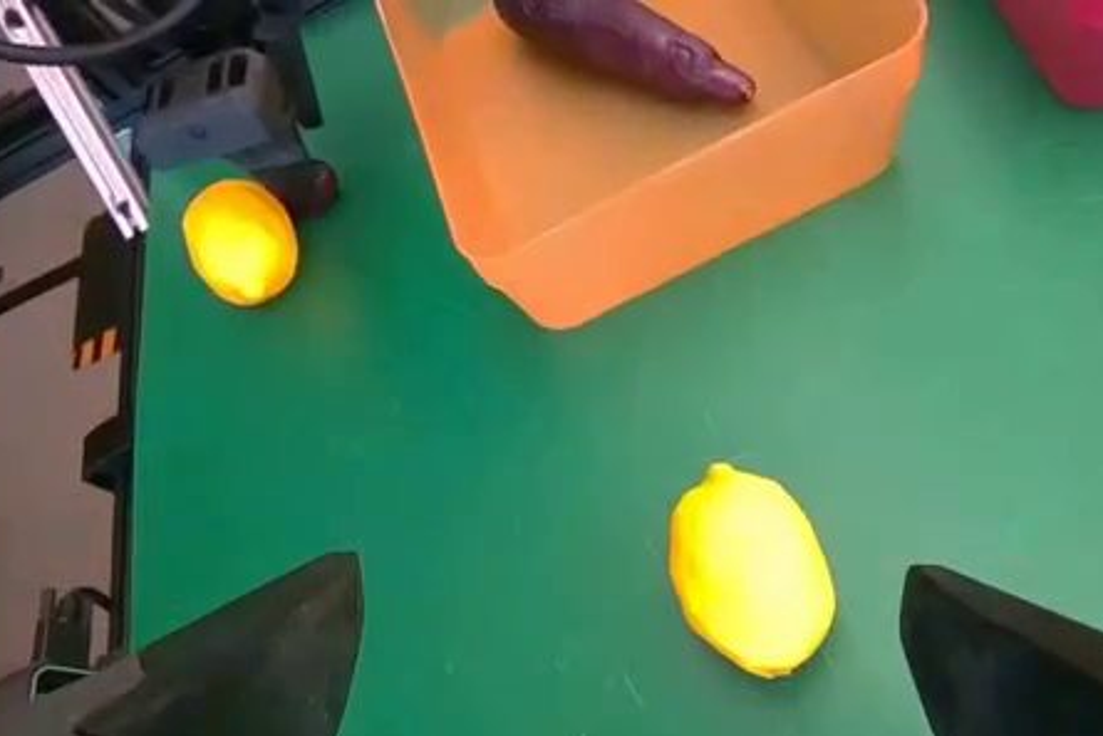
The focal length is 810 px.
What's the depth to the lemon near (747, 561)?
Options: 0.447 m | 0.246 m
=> 0.246 m
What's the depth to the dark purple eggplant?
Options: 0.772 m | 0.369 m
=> 0.369 m
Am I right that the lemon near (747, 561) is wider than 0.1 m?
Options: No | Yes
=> No
